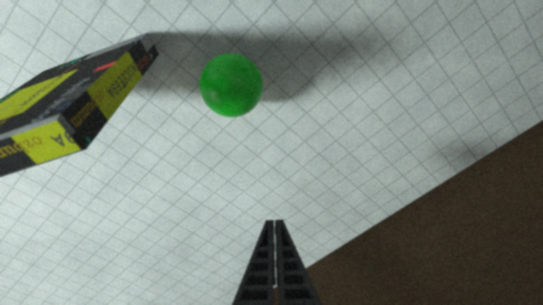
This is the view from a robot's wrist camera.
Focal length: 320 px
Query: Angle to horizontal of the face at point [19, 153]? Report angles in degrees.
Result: Roughly 0°
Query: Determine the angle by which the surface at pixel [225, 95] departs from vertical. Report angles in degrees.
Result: Roughly 80°
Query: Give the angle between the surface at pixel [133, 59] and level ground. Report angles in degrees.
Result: Roughly 90°
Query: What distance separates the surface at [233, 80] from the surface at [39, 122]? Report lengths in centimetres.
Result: Roughly 7.5cm
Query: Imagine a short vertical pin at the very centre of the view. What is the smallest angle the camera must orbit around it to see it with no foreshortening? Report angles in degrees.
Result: Roughly 55°
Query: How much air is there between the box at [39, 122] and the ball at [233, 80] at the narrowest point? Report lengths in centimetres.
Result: Roughly 2.2cm
